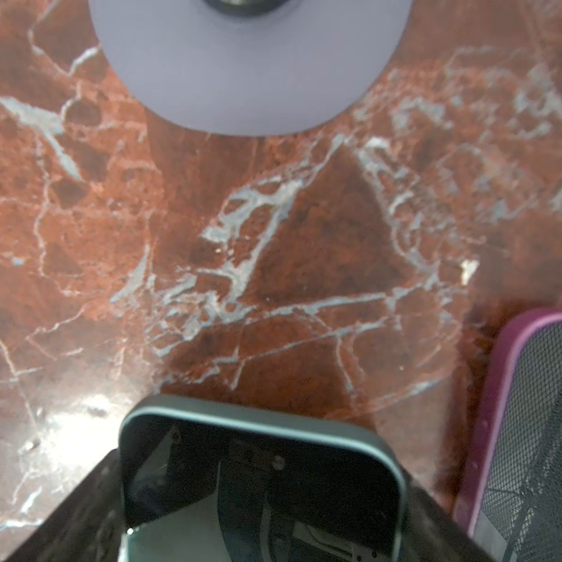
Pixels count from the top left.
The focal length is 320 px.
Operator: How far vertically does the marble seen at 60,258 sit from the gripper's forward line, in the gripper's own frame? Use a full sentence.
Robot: The TCP, moving up or down in the tool frame to center on the marble seen at 60,258, needs to go 51 mm up.
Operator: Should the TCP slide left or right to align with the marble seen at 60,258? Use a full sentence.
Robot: Compared with the jaws, the marble seen at 60,258 is off to the left.
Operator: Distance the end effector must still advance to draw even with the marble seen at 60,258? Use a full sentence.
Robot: Along the tool axis, the marble seen at 60,258 sits beyond the tool tip by 26 mm.
